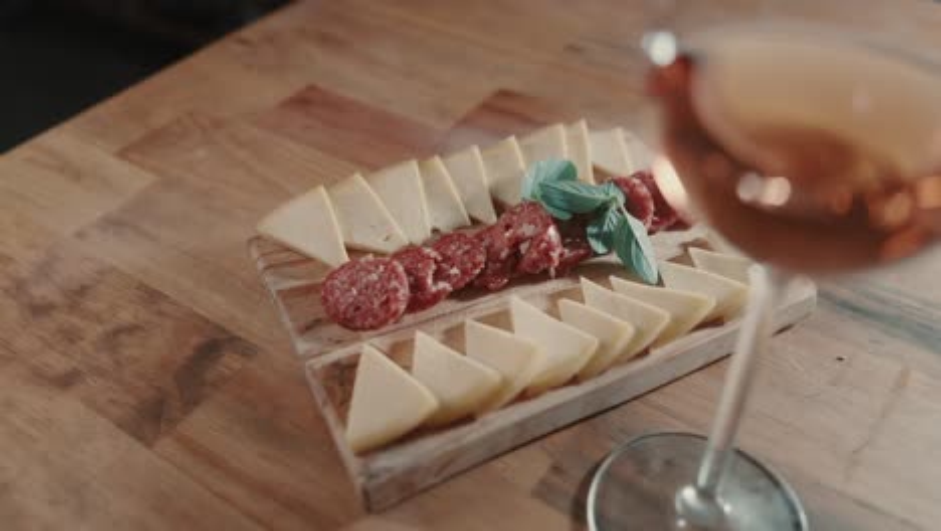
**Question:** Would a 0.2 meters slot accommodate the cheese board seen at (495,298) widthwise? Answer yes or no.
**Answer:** yes

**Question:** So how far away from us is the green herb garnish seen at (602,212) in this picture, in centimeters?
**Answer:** 67.6 centimeters

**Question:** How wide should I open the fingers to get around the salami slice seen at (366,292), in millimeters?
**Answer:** 44 millimeters

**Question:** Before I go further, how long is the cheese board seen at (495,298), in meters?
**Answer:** 0.271 meters

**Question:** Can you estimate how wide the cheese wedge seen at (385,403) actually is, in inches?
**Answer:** 1.6 inches

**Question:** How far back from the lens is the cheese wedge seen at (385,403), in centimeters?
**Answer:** 58.8 centimeters

